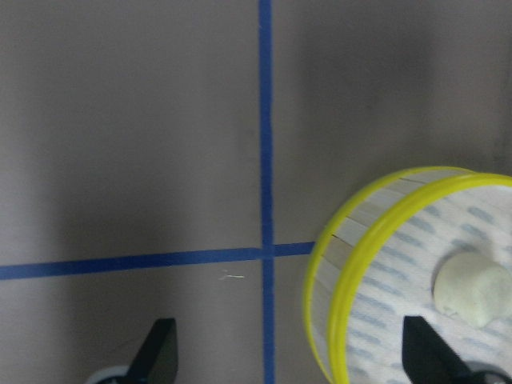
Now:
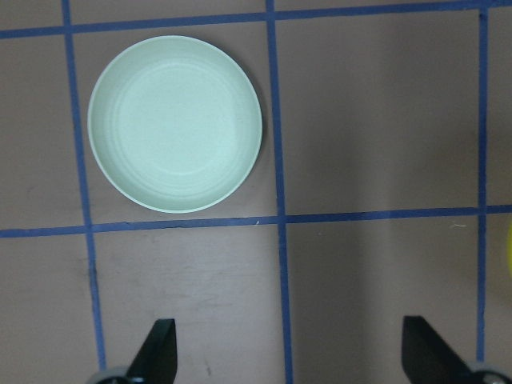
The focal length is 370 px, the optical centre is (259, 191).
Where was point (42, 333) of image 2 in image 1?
out of view
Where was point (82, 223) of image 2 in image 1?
out of view
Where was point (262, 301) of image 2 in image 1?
out of view
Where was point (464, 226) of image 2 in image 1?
[241, 276]
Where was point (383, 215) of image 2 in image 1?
[108, 264]
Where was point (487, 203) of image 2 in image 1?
[275, 241]
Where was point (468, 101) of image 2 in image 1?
[246, 80]
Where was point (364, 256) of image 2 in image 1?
[77, 333]
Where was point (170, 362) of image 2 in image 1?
on the gripper
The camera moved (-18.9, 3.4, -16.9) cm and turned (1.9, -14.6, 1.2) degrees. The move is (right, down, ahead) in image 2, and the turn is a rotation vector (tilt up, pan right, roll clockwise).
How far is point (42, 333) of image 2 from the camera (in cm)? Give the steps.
In image 1: out of view, so can't triangulate
Depth by eye ≈ 48.4 cm
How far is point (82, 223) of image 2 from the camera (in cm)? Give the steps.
In image 1: out of view, so can't triangulate
Depth by eye ≈ 46.6 cm
